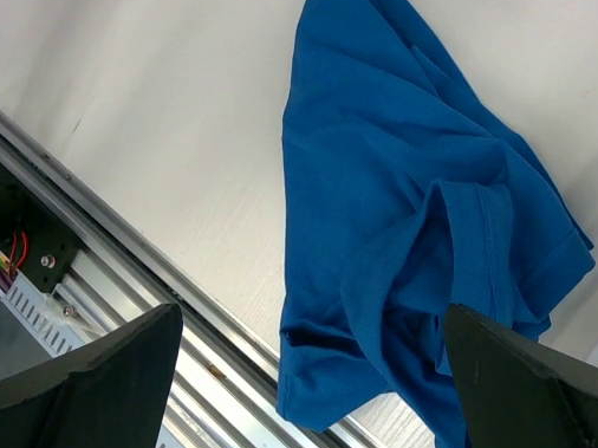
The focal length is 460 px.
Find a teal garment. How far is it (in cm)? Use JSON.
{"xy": [423, 206], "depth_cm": 29.2}
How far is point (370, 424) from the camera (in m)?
0.354
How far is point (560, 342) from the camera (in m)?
0.310
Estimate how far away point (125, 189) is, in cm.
44.6
